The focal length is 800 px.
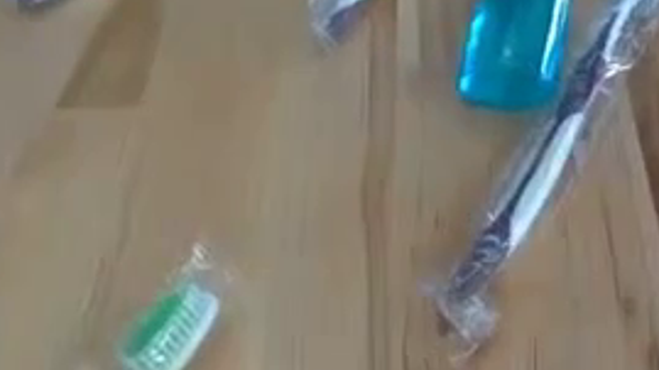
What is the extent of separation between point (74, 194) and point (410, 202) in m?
0.113

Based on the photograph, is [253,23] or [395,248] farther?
[253,23]

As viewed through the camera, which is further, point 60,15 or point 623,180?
point 60,15

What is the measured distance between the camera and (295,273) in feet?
0.822

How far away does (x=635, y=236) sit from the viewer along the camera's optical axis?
0.245m

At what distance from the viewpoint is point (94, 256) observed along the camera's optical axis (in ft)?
0.866

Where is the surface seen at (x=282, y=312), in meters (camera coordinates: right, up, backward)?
(-0.013, -0.039, -0.242)

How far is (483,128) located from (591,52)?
5.7 cm

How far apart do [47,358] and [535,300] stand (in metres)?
0.145

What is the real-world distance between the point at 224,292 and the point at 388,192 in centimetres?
6.3

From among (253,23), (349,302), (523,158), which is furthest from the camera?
(253,23)

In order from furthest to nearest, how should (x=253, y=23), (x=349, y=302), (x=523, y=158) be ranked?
(x=253, y=23), (x=523, y=158), (x=349, y=302)

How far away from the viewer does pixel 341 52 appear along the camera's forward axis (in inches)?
12.43

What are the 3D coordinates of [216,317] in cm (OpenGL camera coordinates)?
(-3.3, -4.0, -24.3)

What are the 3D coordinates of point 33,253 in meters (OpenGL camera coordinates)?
(-0.093, -0.023, -0.267)

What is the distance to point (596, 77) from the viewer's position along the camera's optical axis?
288 mm

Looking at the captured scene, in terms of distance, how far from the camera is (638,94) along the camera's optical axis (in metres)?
0.285

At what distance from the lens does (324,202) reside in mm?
268

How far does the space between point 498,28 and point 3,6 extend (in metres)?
0.203

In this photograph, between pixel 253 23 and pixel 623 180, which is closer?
pixel 623 180

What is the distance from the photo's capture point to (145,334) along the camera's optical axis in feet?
0.771

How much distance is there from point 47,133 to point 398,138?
125 mm

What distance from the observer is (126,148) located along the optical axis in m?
0.293
